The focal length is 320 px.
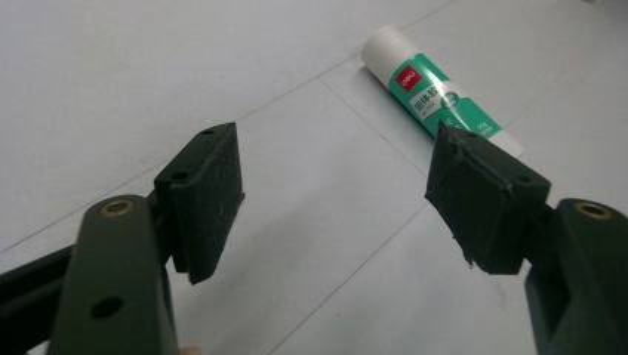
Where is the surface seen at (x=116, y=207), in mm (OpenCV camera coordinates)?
(-46, 7, 74)

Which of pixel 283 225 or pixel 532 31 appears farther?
pixel 532 31

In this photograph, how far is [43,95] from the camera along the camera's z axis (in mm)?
154

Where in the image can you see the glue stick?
(428, 92)

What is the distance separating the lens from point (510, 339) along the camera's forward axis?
125 mm

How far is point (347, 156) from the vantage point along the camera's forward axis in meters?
0.160

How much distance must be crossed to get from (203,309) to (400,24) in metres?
0.207

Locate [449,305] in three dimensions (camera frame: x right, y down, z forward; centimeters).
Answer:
(5.5, 5.2, 12.9)

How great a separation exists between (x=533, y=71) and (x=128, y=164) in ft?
0.805

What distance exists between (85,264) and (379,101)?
0.515 ft

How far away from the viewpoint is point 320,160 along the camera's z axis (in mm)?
156

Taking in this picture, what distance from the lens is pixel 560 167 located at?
173 mm

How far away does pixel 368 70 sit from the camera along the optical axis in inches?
7.56

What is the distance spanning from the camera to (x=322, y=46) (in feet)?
0.645

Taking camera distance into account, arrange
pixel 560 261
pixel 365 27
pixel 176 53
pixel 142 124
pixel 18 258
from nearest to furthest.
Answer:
pixel 560 261
pixel 18 258
pixel 142 124
pixel 176 53
pixel 365 27

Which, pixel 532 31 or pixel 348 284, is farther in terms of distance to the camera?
pixel 532 31

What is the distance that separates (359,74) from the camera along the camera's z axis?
189 mm

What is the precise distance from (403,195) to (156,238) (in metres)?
0.114
